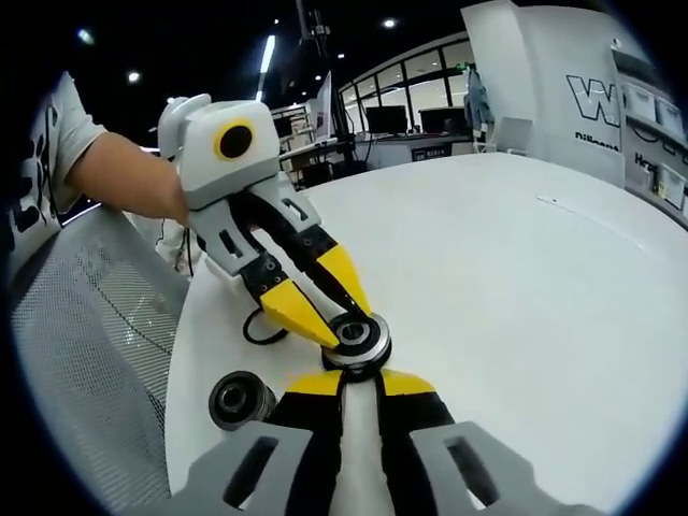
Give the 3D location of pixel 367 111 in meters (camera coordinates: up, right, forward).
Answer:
(1.527, 0.129, 1.905)

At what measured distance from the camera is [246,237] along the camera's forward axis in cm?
13.6

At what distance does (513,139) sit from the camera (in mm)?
1324

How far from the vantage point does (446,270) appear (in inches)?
7.64

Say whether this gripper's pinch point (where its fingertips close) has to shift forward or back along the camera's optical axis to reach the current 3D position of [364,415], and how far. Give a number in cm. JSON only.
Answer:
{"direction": "back", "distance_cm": 2.3}

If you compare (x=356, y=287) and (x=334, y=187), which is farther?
(x=334, y=187)

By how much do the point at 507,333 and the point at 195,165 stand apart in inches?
8.96

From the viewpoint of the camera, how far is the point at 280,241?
0.525 ft

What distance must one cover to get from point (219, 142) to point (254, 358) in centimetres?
15.0

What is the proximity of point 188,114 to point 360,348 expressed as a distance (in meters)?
0.191

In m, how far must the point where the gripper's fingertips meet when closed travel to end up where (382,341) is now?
0.022

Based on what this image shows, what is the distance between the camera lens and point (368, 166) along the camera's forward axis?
215.4 cm

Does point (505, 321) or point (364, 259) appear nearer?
point (505, 321)

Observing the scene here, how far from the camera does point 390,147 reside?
179.7 cm

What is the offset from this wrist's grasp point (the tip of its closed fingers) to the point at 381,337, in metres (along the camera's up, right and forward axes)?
(0.020, 0.011, 0.001)

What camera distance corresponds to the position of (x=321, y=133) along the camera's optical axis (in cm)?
69.3

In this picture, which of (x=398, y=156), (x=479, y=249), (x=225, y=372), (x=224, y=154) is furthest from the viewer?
(x=398, y=156)

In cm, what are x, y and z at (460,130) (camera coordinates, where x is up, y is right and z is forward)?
(123.0, 97.6, 167.1)

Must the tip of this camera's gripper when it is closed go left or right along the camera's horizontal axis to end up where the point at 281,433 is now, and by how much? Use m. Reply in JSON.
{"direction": "left", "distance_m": 0.026}

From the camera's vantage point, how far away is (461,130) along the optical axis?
65.61 inches

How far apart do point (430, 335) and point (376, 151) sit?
2.131m

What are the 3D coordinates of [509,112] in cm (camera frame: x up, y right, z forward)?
(126.9, 128.9, 125.0)

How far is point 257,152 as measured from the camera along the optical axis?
0.134m

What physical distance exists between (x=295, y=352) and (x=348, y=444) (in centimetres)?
7.7

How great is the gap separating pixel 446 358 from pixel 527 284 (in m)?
0.105

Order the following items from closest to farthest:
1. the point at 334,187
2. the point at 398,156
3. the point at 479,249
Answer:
the point at 479,249
the point at 334,187
the point at 398,156

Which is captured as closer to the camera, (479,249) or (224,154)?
(224,154)
